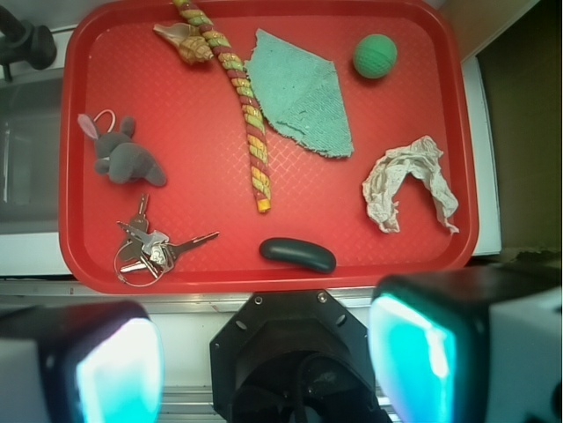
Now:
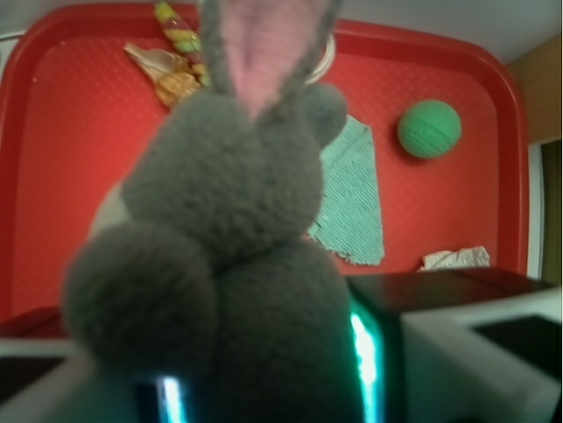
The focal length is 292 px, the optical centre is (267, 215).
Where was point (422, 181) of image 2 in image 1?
[378, 97]
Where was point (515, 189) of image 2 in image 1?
[453, 95]
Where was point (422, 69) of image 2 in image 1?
[369, 18]
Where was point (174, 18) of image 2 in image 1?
[187, 2]
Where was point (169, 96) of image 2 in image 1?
[189, 52]
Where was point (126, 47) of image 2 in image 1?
[154, 27]
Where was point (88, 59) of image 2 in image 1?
[128, 39]
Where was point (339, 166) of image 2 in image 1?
[313, 90]
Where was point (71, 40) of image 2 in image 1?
[114, 28]
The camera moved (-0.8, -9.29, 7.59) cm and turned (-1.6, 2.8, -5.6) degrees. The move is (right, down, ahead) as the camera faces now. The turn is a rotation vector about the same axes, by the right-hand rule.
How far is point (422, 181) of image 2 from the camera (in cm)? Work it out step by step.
In image 1: (378, 97)
Lens distortion: small
Without the rotation = (378, 97) rotated by (1.6, -2.8, 5.6) degrees = (374, 100)
Parallax in y = 100 − 181 = -81 px
Pixels from centre = 100 − 215 = -115 px
Depth = (focal length × move down − pixels from centre × move ahead) / parallax = (292 × (-9.29) − (-115) × 7.59) / (-81) = (-2712.68 − (-872.85)) / (-81) = -1839.83 / (-81) = 22.7 cm
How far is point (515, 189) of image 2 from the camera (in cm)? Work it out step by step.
In image 1: (453, 95)
Lens distortion: too large to triangulate
Depth by eye ≈ 21.5 cm
